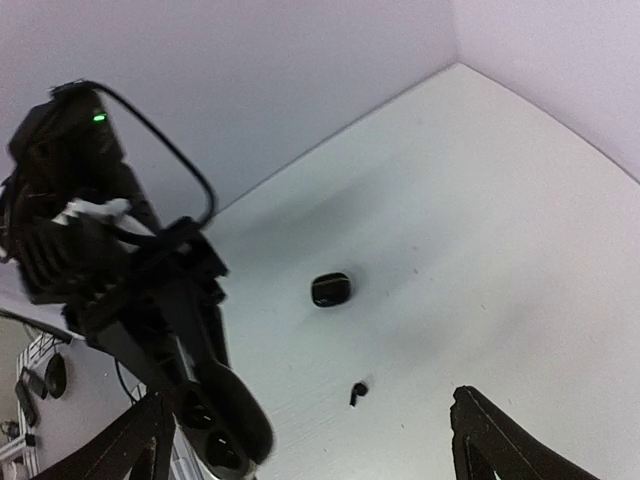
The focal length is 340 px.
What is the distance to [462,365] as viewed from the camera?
364 millimetres

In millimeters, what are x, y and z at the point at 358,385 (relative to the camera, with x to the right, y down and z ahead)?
(55, 176, 391)

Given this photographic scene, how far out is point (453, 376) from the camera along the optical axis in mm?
362

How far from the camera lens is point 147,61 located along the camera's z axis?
0.397 metres

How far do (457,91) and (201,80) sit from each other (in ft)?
1.551

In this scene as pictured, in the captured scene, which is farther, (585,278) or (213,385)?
(585,278)

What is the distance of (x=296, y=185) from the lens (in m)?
0.607

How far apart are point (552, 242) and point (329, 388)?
0.356 meters

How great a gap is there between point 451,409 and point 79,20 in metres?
0.663

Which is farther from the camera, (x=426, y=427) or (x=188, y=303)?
(x=426, y=427)

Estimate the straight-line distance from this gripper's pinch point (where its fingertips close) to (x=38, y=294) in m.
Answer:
0.102

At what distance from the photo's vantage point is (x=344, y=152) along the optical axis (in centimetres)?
60.5

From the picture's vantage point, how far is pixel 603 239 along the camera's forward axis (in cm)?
36.0

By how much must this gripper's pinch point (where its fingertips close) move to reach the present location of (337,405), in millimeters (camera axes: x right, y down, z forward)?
(31, 151, 299)

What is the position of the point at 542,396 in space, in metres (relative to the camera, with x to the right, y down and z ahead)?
(0.264, 0.179, 0.307)

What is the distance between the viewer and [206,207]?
24.44 inches

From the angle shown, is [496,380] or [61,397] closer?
[496,380]

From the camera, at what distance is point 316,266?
0.506 meters

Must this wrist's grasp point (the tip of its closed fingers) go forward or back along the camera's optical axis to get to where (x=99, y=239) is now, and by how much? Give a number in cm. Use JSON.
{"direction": "forward", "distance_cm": 2.0}

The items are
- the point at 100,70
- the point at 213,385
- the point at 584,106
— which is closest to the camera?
the point at 213,385

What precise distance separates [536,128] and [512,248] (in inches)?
9.74

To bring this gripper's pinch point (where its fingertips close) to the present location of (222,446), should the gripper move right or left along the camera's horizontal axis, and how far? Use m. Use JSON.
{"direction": "left", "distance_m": 0.039}

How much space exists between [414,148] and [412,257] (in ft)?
0.678

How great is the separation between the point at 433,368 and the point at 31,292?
0.397 m

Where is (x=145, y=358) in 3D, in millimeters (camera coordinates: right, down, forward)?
(-87, 61, 158)

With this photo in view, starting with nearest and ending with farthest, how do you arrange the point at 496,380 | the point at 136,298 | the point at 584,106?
1. the point at 136,298
2. the point at 496,380
3. the point at 584,106

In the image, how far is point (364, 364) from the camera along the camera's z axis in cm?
40.9
